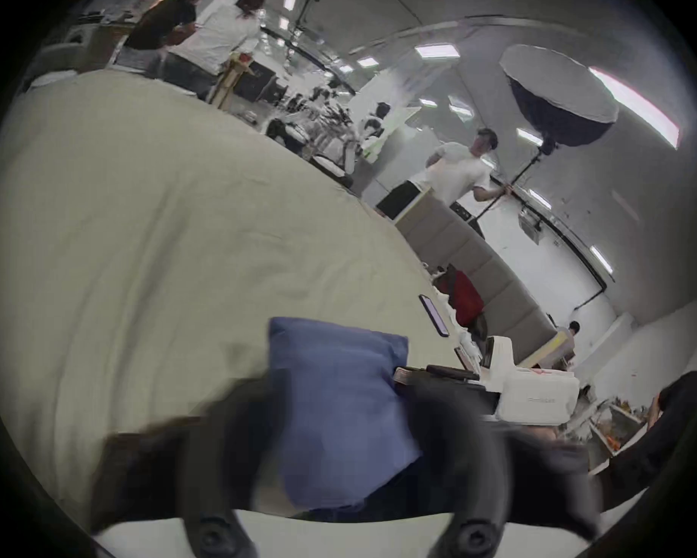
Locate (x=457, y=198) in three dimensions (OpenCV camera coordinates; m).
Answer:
(0.959, -0.708, 1.669)

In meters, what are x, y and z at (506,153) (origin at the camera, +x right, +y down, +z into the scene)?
(5.527, -4.417, 5.369)

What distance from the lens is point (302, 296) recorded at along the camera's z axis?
0.281 meters

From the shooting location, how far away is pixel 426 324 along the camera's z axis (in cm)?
57.0

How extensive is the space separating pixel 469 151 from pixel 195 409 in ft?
6.912

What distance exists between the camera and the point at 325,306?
0.988 ft

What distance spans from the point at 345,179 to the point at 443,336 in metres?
2.745

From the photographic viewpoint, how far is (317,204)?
1.917ft

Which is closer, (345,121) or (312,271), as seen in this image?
(312,271)

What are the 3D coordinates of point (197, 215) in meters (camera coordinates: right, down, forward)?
(-0.195, -0.083, 0.226)

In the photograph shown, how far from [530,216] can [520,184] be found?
3.301ft

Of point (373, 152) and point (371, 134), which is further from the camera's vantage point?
point (373, 152)

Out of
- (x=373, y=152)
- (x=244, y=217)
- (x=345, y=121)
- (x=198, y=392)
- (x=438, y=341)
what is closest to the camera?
(x=198, y=392)

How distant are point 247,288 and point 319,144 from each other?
3.986m

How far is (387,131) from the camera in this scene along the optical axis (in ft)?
10.228

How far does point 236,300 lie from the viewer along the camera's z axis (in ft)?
0.654

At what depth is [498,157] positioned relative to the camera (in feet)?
19.740

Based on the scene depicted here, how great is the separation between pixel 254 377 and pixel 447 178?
1913mm

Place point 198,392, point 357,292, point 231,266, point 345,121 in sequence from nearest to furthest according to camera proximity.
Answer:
1. point 198,392
2. point 231,266
3. point 357,292
4. point 345,121

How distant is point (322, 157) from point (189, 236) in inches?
119.74

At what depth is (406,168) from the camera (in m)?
2.993

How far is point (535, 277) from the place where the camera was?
14.628 ft

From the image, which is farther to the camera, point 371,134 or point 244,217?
point 371,134
